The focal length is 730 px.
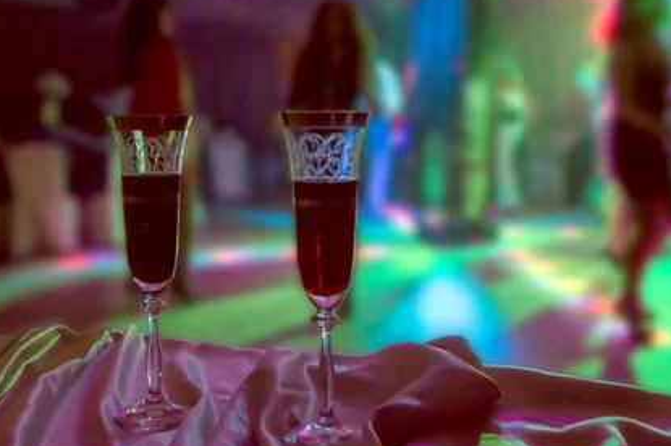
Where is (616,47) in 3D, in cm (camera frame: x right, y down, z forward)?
(108, -67, 280)

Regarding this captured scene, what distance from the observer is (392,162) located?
8.29 metres

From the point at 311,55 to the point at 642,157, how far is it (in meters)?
1.33

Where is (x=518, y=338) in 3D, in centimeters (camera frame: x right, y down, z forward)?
(77, 49, 313)

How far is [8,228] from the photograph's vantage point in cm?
482

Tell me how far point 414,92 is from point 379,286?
189 cm

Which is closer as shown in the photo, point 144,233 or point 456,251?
point 144,233

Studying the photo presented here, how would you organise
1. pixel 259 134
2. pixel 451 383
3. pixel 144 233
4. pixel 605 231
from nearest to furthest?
pixel 451 383 → pixel 144 233 → pixel 605 231 → pixel 259 134

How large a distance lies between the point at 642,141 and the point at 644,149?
0.03 m

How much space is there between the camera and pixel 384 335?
10.3 feet

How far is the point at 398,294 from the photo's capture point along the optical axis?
3906 millimetres

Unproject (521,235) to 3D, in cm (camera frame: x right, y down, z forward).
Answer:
(155, 10, 613)

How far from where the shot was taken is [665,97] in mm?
2751

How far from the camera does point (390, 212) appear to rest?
7707mm

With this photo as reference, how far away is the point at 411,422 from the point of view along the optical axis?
0.70 metres

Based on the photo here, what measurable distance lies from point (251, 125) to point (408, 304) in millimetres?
8315

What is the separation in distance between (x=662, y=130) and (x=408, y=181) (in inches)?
221

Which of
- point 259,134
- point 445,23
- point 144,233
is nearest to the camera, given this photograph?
point 144,233

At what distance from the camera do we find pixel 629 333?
3.21 meters

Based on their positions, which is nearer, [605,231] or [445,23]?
[445,23]

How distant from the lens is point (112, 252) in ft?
16.8

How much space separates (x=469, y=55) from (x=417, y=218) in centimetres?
135

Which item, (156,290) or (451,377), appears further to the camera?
(156,290)
